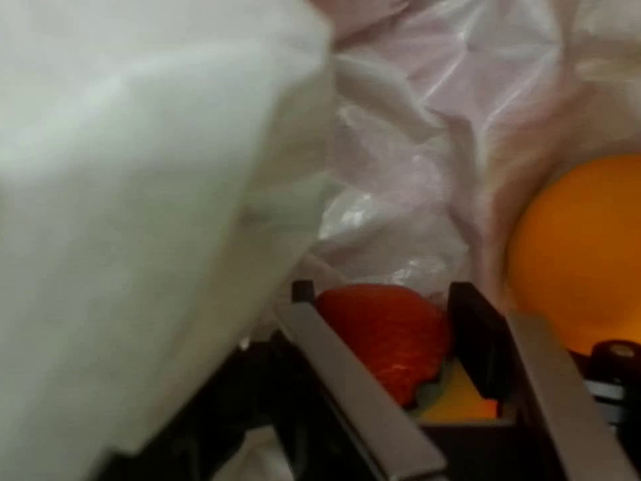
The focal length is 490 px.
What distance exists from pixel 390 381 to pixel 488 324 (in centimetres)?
3.4

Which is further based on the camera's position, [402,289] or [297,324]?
[402,289]

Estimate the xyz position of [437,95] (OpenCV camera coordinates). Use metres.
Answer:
(0.037, -0.046, 0.158)

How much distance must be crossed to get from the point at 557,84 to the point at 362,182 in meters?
0.07

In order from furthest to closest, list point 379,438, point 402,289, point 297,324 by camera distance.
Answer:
point 402,289
point 297,324
point 379,438

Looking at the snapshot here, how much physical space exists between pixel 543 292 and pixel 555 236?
20 millimetres

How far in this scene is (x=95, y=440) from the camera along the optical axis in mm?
96

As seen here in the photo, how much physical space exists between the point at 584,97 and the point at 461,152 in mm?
43

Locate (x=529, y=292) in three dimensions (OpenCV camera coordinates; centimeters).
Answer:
(7.3, 1.9, 17.7)

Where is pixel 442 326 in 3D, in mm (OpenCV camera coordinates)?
(36, 25, 147)

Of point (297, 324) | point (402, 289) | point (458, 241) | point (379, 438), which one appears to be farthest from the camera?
point (458, 241)

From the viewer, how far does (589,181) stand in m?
0.17

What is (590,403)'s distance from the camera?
0.09 meters

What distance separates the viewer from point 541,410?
94 mm

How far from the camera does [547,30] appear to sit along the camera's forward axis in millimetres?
154

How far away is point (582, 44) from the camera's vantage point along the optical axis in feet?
0.52

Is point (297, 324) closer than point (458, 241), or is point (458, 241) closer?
point (297, 324)

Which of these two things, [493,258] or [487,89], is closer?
[487,89]

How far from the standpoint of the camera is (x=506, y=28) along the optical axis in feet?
0.51

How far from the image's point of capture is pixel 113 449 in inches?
3.12

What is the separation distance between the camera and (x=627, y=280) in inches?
6.14

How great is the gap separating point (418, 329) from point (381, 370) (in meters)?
0.02

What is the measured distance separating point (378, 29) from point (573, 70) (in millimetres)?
64
